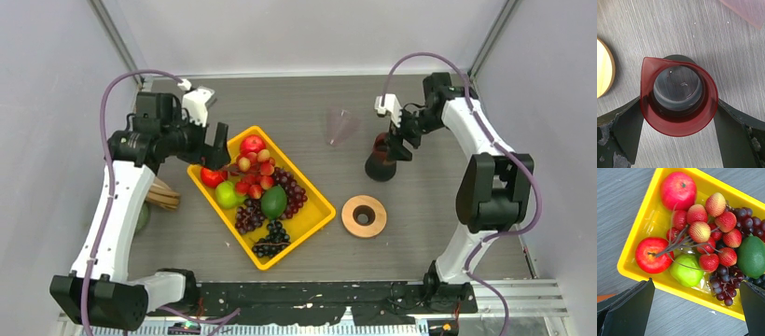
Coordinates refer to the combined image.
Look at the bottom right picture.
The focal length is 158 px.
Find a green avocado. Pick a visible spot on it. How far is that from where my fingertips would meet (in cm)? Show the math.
Where the fingertips would meet: pixel (696, 284), depth ≈ 14.9 cm
Green avocado: pixel (752, 256), depth ≈ 30.1 cm
Ahead = object depth - fingertip depth = 30.1 - 14.9 = 15.2 cm
Right of the fingertips ≈ 10.4 cm
Down from the fingertips ≈ -3.6 cm
Distance = √(ahead² + right² + down²) = √(15.2² + 10.4² + (-3.6)²) = 18.8 cm
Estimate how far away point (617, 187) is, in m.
0.346
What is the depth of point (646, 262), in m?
0.298
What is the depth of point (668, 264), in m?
0.318
